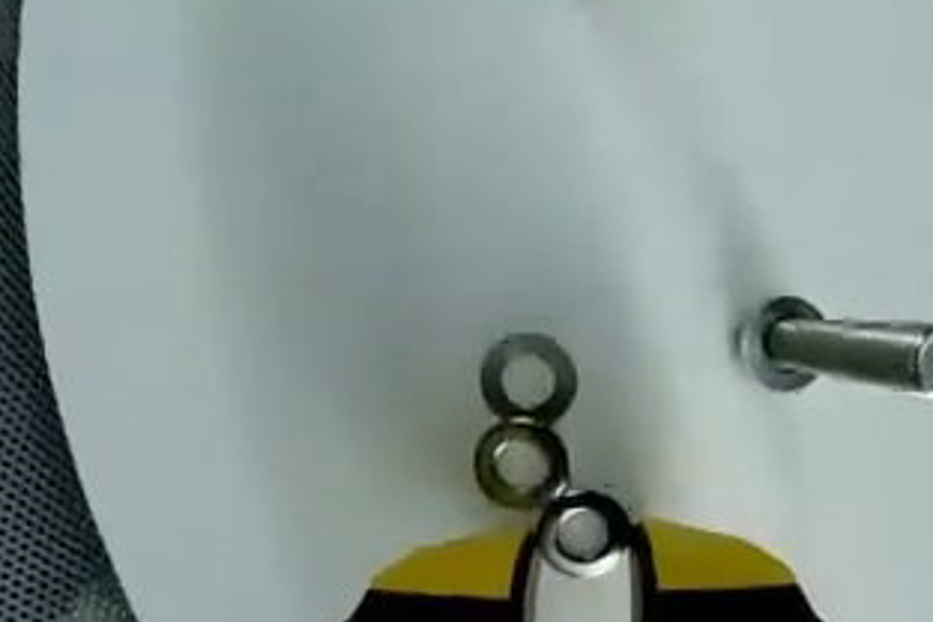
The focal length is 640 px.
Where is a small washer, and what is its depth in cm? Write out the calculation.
Position in the image: (524, 345)
Edge pixels: (479, 378), (575, 378)
Size in the image = 575 − 479 = 96 px
Real size ≈ 1.9 cm
Depth = focal length × real size / size in the image = 640 × 1.9 / 96 = 12.7 cm
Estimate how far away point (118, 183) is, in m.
0.125
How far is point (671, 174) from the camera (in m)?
0.129
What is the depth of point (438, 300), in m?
0.126
